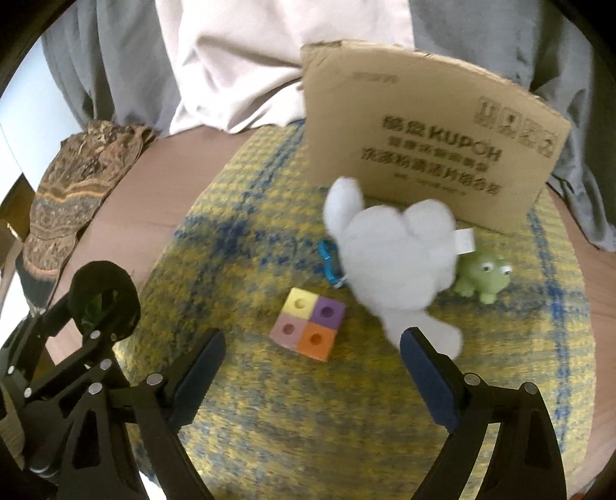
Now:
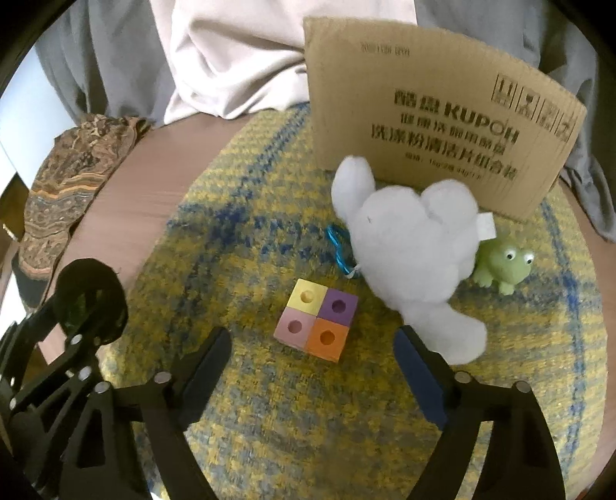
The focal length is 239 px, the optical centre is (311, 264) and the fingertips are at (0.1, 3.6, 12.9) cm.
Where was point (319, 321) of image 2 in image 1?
[310, 324]
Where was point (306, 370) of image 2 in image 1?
[298, 368]
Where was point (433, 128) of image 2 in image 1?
[419, 149]
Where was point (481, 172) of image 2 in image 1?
[465, 190]
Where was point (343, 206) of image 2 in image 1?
[334, 223]
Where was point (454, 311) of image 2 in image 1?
[431, 318]
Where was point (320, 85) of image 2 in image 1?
[315, 111]
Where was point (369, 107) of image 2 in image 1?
[359, 131]
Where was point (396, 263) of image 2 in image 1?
[378, 275]
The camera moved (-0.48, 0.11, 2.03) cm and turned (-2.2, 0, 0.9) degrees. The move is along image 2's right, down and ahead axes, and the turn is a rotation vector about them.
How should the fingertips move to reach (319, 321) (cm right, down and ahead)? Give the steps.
In image 1: (310, 324)
Lens distortion: small
Without the rotation = (310, 324) rotated by (2.2, 0, -0.9) degrees = (311, 314)
Disparity in x = 311 - 319 = -8 px, too small to triangulate
Estimated depth: about 13.2 cm
Right of the camera = (x - centre x) * depth / focal length = (319 - 311) * 13.2 / 239 = 0.4 cm
Down from the camera = (y - centre y) * depth / focal length = (321 - 264) * 13.2 / 239 = 3.1 cm
Offset = (right, down, depth) - fingertips = (0.4, 3.1, 13.2) - (0.1, 3.6, 12.9) = (0.3, -0.5, 0.3) cm
If I closed now, would that point be between the fingertips? yes
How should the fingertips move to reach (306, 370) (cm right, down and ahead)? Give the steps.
In image 1: (298, 368)
Lens distortion: small
Without the rotation = (298, 368) rotated by (2.2, 0, -0.9) degrees = (300, 357)
Disparity in y = 357 - 370 = -13 px
Pixels from centre = 357 - 264 = 93 px
Depth = (focal length * move down - pixels from centre * move ahead) / disparity = (239 * 0.11 - 93 * 2.03) / (-13) = (26.29 - 188.79) / (-13) = -162.5 / (-13) = 12.5 cm
Right of the camera: about -0.3 cm
Down from the camera: about 6.0 cm
Offset = (right, down, depth) - fingertips = (-0.3, 6.0, 12.5) - (0.1, 3.6, 12.9) = (-0.4, 2.4, -0.4) cm
If I closed now, would that point be between the fingertips? no
